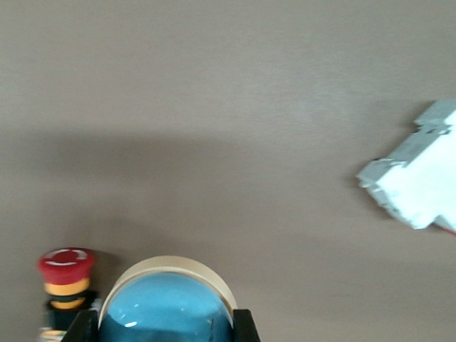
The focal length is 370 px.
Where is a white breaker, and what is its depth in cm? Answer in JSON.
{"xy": [436, 174], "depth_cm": 22.2}
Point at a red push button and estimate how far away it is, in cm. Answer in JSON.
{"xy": [67, 282], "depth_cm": 25.8}
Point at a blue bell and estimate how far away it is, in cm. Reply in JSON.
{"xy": [164, 341], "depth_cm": 13.9}
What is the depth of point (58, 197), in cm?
27.9
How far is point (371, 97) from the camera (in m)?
0.249
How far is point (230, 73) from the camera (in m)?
0.253
